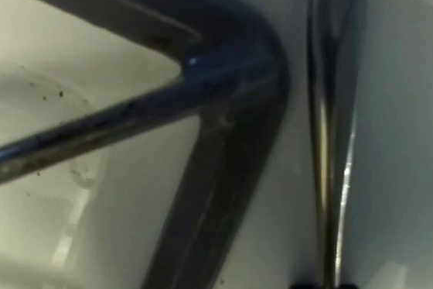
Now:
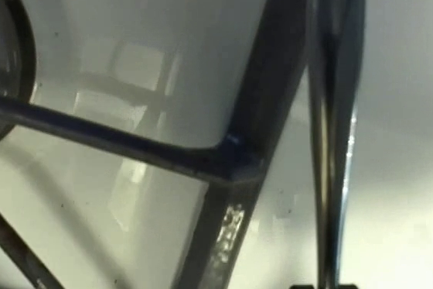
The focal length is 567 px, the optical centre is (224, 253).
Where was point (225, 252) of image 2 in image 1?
out of view
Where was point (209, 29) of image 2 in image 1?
[100, 243]
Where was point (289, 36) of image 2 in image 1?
[184, 273]
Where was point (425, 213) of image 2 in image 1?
out of view
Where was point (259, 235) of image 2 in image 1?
out of view
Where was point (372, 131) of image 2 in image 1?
out of view
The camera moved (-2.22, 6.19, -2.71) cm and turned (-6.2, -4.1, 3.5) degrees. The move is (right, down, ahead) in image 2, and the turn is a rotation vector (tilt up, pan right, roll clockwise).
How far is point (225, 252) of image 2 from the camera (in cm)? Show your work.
Match in image 1: out of view, so can't triangulate
Depth by eye ≈ 22.0 cm
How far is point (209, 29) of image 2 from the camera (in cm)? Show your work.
Match in image 1: (100, 243)
Lens distortion: small
With the camera's turn undone = (100, 243) rotated by (6.2, 4.1, -3.5) degrees = (139, 188)
Disparity in y = 188 - 29 = 159 px
Pixels from centre = 188 - 253 = -65 px
Depth = (focal length × move down - pixels from centre × move ahead) / disparity = (567 × 6.19 - (-65) × (-2.71)) / 159 = (3509.73 - 176.15) / 159 = 3333.58 / 159 = 21.0 cm
